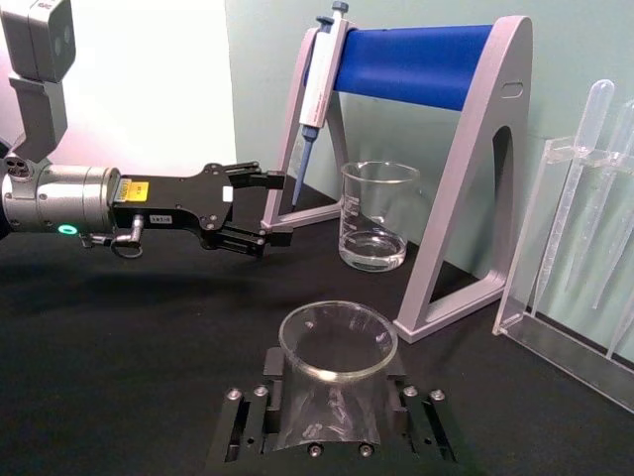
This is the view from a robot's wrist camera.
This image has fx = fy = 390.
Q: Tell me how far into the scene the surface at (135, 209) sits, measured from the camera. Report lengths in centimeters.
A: 31.5 cm
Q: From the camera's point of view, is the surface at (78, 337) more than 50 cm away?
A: Nope
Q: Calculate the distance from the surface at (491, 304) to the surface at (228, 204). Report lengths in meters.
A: 0.295 m
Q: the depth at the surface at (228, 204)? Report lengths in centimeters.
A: 33.1 cm
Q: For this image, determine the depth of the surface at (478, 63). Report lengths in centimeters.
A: 30.0 cm
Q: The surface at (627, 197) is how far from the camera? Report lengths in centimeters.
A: 31.4 cm
